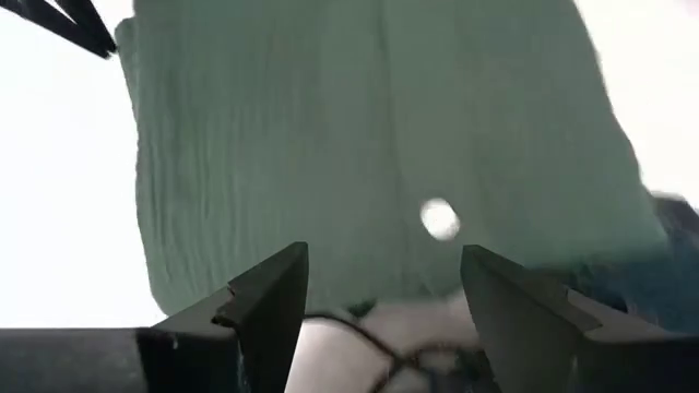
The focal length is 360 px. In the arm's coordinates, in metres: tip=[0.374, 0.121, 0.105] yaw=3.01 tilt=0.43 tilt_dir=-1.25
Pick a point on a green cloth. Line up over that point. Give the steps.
Green cloth: at (331, 110)
Where the gripper would land: (403, 233)
Gap right in the image ≈ -0.038 m
Gap up in the image ≈ 0.069 m
Image right, in the arm's axes = (cos(yaw), sin(yaw)) = (cos(3.01), sin(3.01)) = (-0.991, 0.131)
Image up, in the arm's axes = (-sin(yaw), cos(yaw)) = (-0.131, -0.991)
Move = gap right × image right + gap up × image up = -0.038 × (-0.991, 0.131) + 0.069 × (-0.131, -0.991) = (0.029, -0.073) m
Goal = tip + move = (0.374, 0.121) + (0.029, -0.073) = (0.403, 0.048) m
Distance to move = √(0.029² + (-0.073)²) = 0.079 m
Lined up to begin with (within 0.02 m)? 0.079 ≥ 0.02, so no
